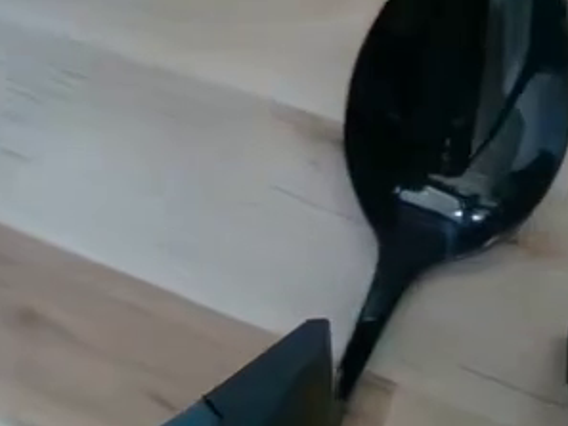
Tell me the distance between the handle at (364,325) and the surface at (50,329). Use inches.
Best guess: 3 inches.
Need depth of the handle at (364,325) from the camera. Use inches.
4 inches.
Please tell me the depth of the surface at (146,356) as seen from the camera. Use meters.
I'd estimate 0.14 meters.
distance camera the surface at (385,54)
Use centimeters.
Estimated at 10 centimeters.
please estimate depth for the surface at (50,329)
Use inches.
It's about 6 inches away.
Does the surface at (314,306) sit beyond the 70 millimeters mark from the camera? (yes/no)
yes
